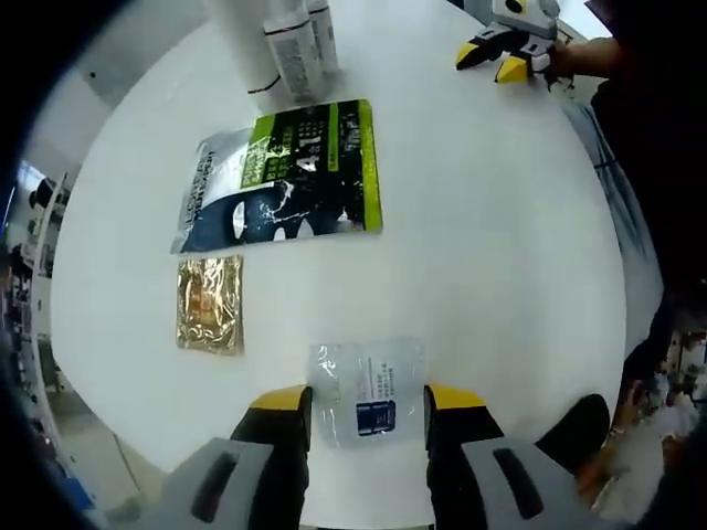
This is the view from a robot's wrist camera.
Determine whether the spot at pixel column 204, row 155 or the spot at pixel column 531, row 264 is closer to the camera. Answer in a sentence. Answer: Comparing how far the spot at pixel column 204, row 155 and the spot at pixel column 531, row 264 are from the camera, the nearer is the spot at pixel column 531, row 264.
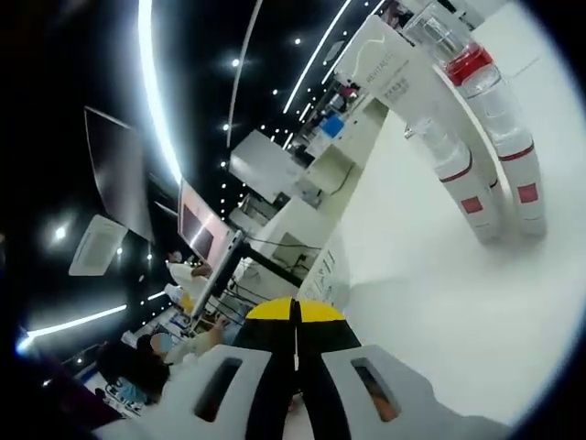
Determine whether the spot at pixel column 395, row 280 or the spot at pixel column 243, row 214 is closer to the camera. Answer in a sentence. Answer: Comparing how far the spot at pixel column 395, row 280 and the spot at pixel column 243, row 214 are from the camera, the nearer is the spot at pixel column 395, row 280.
